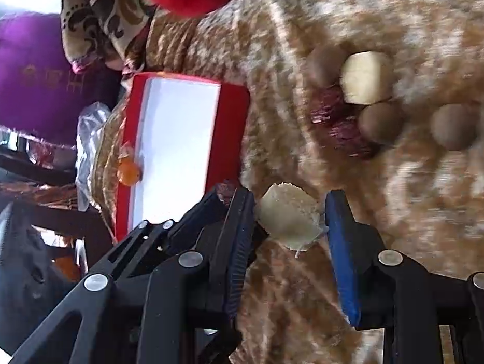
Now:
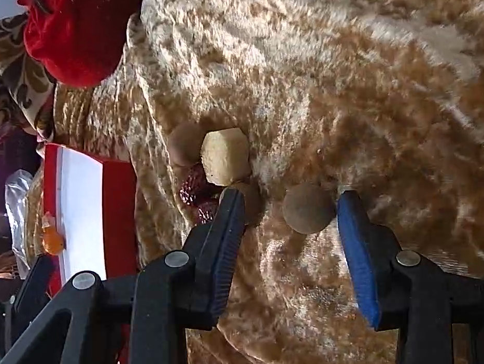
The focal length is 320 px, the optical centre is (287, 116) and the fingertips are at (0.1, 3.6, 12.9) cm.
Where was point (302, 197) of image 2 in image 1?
[448, 117]
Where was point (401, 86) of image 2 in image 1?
out of view
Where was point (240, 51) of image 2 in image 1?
out of view
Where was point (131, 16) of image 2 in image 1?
out of view
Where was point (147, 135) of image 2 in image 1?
[271, 60]
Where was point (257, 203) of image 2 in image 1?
[396, 125]
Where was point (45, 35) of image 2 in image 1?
out of view
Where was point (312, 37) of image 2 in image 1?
out of view
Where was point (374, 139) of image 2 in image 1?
out of view
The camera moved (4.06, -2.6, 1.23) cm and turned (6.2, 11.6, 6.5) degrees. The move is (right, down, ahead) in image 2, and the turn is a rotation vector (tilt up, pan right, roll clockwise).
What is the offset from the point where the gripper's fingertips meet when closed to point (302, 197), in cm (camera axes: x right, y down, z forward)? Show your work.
Match in image 1: (448, 117)
Lens distortion: too large to triangulate
Depth by eye ≈ 13.1 cm
Right of the camera = (x - centre x) × depth / focal length = (302 - 287) × 13.1 / 320 = 0.6 cm
Down from the camera = (y - centre y) × depth / focal length = (197 - 116) × 13.1 / 320 = 3.3 cm
From the fingertips = (right, down, depth) - fingertips = (0.6, 3.3, 13.1) - (0.1, 3.6, 12.9) = (0.5, -0.3, 0.2) cm
Between the fingers? yes
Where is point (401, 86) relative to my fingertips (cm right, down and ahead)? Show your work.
Match in image 1: out of view, so can't triangulate
Depth by eye ≈ 11.6 cm
Right of the camera ≈ 4.3 cm
Down from the camera ≈ -1.1 cm
From the fingertips = (right, down, depth) - fingertips = (4.3, -1.1, 11.6) - (0.1, 3.6, 12.9) = (4.2, -4.7, -1.3) cm
Between the fingers? no
